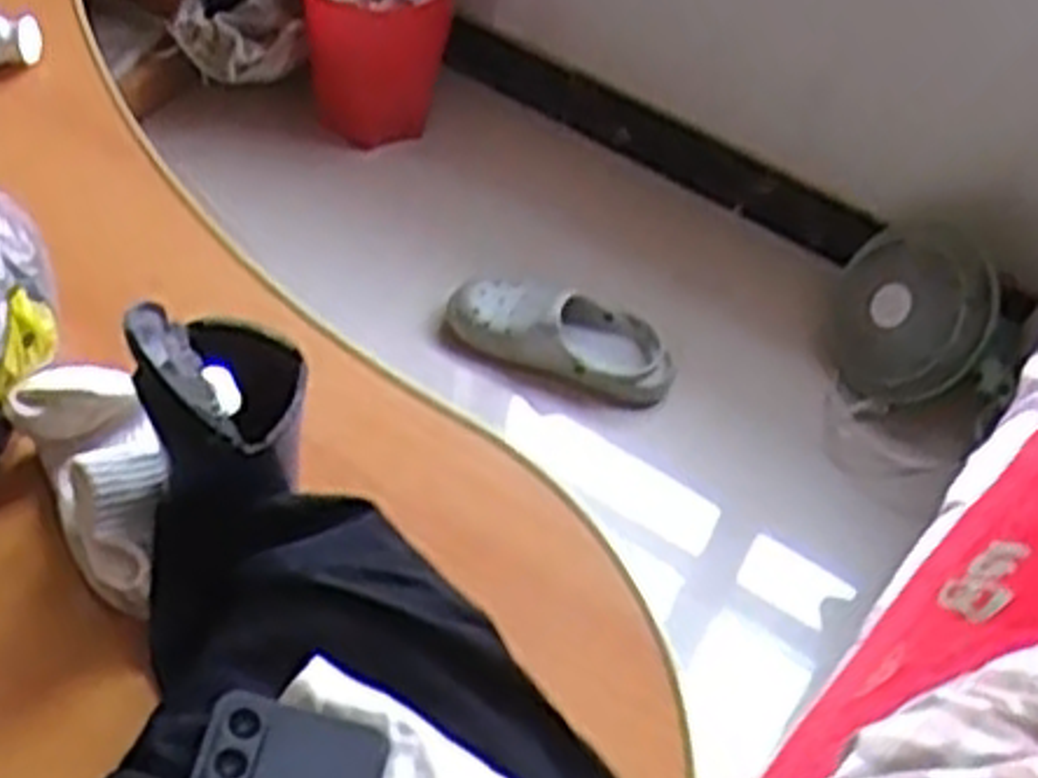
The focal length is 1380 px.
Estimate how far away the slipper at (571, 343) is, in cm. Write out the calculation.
Opposite edges: (448, 298), (673, 378)
Physical size across the view ≈ 29.2 cm
Size in pixels = √((673 − 448)² + (378 − 298)²) = 239 px
Distance = focal length × physical size ÷ size in pixels = 1380 × 29.2 ÷ 239 = 168.6 cm
